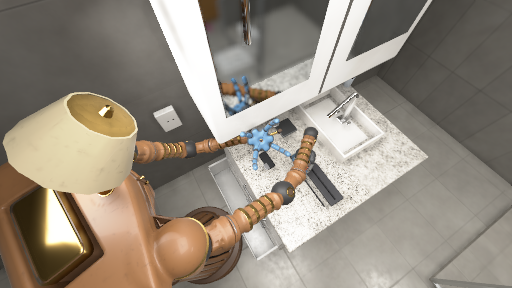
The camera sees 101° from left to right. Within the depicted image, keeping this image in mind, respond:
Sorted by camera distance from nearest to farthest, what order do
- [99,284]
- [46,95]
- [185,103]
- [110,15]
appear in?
1. [99,284]
2. [110,15]
3. [46,95]
4. [185,103]

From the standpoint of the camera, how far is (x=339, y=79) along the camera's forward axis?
4.034ft

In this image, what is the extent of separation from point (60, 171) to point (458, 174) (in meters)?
3.206

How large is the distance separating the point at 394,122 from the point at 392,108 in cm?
22.3

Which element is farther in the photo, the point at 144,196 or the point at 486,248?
the point at 486,248

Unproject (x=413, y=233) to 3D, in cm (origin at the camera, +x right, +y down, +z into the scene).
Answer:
(151.0, 85.8, 202.8)

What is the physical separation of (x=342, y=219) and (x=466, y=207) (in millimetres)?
1268

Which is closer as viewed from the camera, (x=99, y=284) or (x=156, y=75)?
(x=99, y=284)

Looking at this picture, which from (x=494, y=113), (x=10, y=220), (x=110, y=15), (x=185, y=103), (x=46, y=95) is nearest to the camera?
(x=10, y=220)

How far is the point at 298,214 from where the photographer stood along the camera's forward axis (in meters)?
1.279

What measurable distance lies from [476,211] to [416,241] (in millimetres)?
741

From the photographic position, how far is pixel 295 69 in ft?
3.049

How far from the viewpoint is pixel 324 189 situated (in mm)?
1322

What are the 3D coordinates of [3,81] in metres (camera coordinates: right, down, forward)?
(-1.104, -0.273, 0.924)

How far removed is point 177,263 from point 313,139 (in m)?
0.872

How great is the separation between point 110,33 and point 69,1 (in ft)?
0.558

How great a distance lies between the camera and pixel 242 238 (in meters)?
2.038

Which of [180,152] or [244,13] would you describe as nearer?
[244,13]

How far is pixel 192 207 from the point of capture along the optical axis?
2.190 metres

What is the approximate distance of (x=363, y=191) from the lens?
133.9 centimetres

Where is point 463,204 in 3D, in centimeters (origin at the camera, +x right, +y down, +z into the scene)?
(210.7, 61.4, 214.7)

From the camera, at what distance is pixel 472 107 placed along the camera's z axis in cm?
221.5

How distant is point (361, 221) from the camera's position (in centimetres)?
209.0
